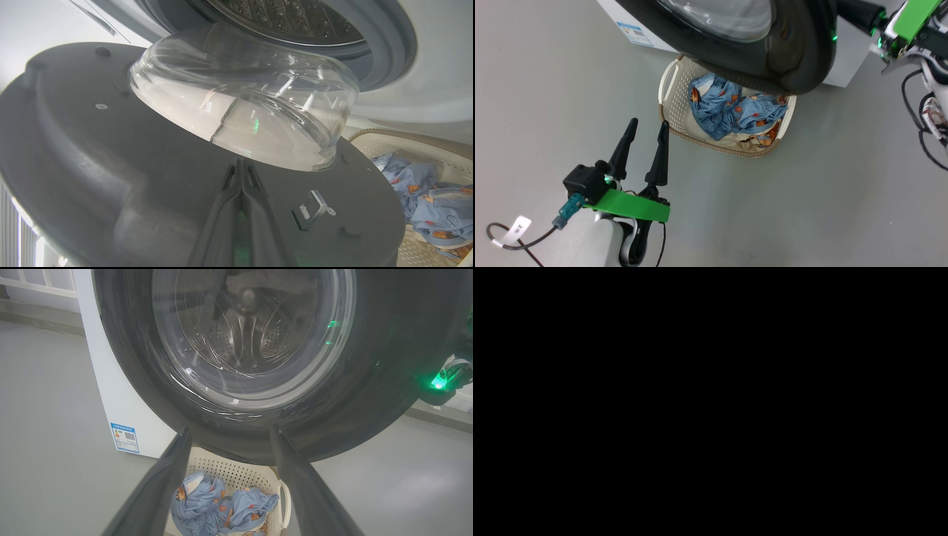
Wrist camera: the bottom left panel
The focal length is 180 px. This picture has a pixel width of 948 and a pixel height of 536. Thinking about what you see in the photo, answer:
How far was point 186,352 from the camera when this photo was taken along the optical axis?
0.376 meters

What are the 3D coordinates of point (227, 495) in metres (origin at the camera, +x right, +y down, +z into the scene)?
(-0.028, 0.242, 0.529)

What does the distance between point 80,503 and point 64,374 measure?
69.8cm

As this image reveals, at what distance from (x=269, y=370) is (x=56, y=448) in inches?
26.25

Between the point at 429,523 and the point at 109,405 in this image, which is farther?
the point at 429,523

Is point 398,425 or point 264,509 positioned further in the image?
point 398,425

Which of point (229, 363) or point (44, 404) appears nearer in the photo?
point (229, 363)

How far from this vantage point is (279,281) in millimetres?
302

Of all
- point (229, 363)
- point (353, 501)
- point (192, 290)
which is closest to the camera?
point (192, 290)

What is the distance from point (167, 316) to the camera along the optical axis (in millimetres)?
331

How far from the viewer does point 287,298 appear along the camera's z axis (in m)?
0.319

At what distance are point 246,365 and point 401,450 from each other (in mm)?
1025

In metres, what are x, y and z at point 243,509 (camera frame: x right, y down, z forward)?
(0.015, 0.220, 0.405)

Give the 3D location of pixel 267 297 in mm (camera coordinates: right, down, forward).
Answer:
(55, -207, 324)

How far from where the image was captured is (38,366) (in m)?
0.813

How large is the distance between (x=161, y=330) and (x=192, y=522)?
1.404 ft

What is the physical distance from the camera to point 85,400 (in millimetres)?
710

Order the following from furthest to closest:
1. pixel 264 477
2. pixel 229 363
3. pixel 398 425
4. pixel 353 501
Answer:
pixel 398 425 → pixel 353 501 → pixel 264 477 → pixel 229 363

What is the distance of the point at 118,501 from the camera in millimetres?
458

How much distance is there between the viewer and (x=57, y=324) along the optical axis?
110.5cm

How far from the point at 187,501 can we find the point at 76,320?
1469 mm

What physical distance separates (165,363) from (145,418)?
0.179 m

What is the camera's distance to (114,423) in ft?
1.574
